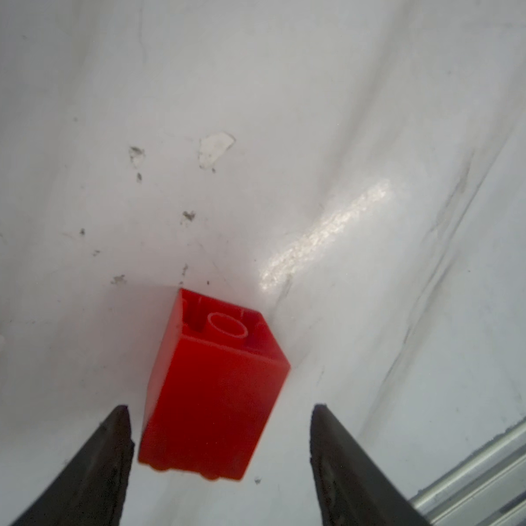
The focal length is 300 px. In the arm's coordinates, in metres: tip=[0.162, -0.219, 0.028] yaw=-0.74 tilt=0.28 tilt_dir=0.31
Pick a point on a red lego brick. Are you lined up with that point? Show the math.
Red lego brick: at (222, 367)
Spot straight below the gripper: (222, 423)
Error right in the picture ~ -0.003 m
Error up in the picture ~ 0.030 m
Picture right, in the arm's axes = (cos(yaw), sin(yaw)) = (cos(-0.74), sin(-0.74)) = (0.738, -0.674)
Picture up, in the arm's axes = (-sin(yaw), cos(yaw)) = (0.674, 0.738)
Move = error right * picture right + error up * picture up = -0.003 * (0.738, -0.674) + 0.030 * (0.674, 0.738) = (0.018, 0.024) m
New position = tip + move = (0.162, -0.219) + (0.018, 0.024) = (0.180, -0.195) m
Length of the move = sqrt(0.018**2 + 0.024**2) = 0.030 m
Lined up (within 0.02 m)? 0.030 >= 0.02, so no
